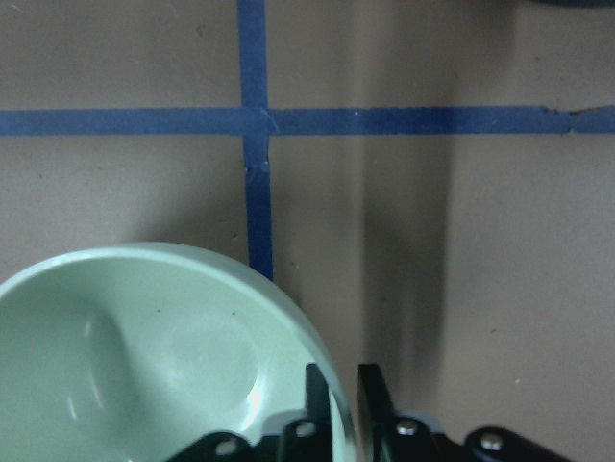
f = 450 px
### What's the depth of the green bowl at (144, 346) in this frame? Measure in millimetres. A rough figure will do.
192

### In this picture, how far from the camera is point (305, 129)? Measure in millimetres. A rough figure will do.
169

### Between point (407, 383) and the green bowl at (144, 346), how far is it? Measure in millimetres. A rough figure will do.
114

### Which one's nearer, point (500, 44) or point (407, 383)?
point (500, 44)

